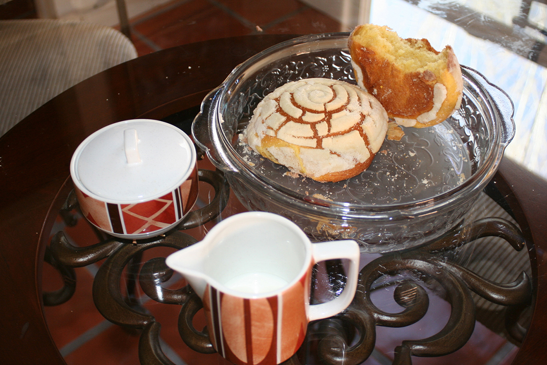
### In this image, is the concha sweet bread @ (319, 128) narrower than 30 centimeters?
Yes.

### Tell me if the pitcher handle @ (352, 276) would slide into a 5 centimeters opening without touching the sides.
Yes.

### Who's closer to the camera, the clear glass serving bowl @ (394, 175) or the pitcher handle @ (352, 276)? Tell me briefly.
Closer: the pitcher handle

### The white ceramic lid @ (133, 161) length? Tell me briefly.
Around 9.3 centimeters long.

